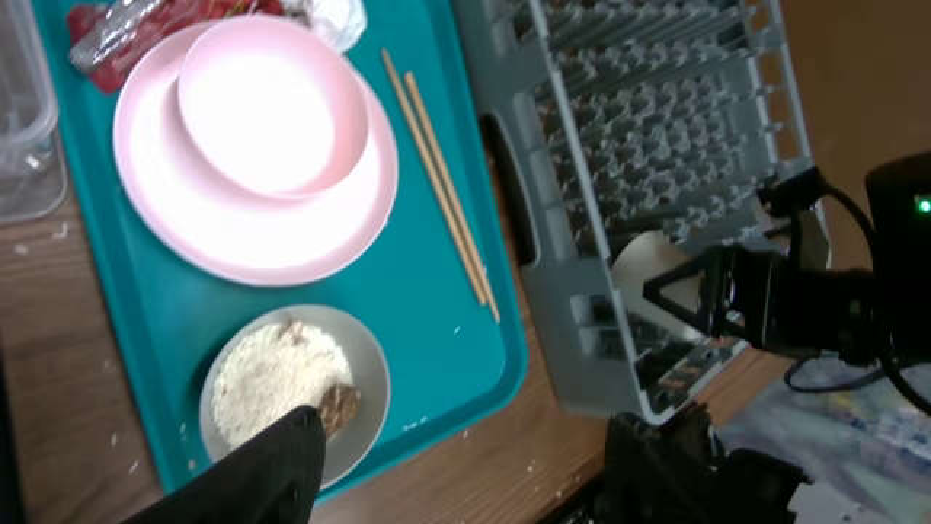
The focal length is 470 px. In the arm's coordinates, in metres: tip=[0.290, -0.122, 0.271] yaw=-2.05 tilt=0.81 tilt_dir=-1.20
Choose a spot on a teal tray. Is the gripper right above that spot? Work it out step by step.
Teal tray: pixel (179, 310)
Spot straight below the gripper: (236, 349)
Gap right in the image ~ -0.034 m
Gap up in the image ~ 0.024 m
Image right, in the arm's axes = (cos(yaw), sin(yaw)) = (cos(-2.05), sin(-2.05)) = (-0.461, -0.887)
Image up, in the arm's axes = (-sin(yaw), cos(yaw)) = (0.887, -0.461)
Move = gap right * image right + gap up * image up = -0.034 * (-0.461, -0.887) + 0.024 * (0.887, -0.461) = (0.037, 0.019) m
New position = tip + move = (0.290, -0.122) + (0.037, 0.019) = (0.327, -0.103) m
Length of the move = sqrt(0.037**2 + 0.019**2) = 0.042 m
Lined up (within 0.02 m)? 0.042 >= 0.02, so no
